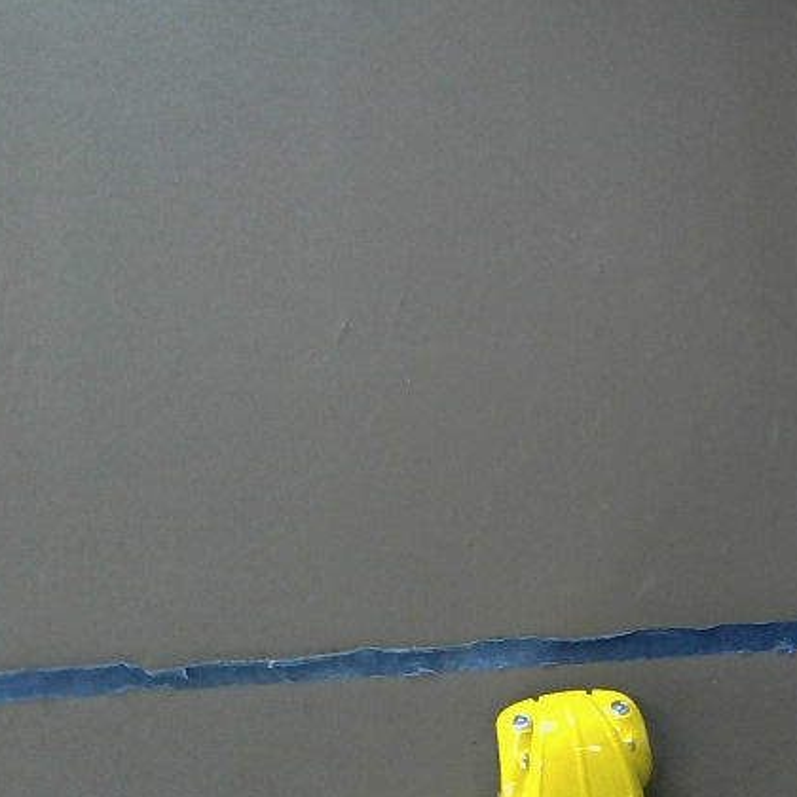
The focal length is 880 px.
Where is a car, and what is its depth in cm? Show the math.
Pixel: (574, 750)
Endpoints: (500, 761), (651, 761)
Size in pixels = 651 − 500 = 151 px
True size ≈ 4.6 cm
Depth = focal length × true size / size in pixels = 880 × 4.6 / 151 = 26.8 cm
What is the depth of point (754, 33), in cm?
33.2
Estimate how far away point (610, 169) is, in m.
0.316
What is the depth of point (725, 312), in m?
0.316
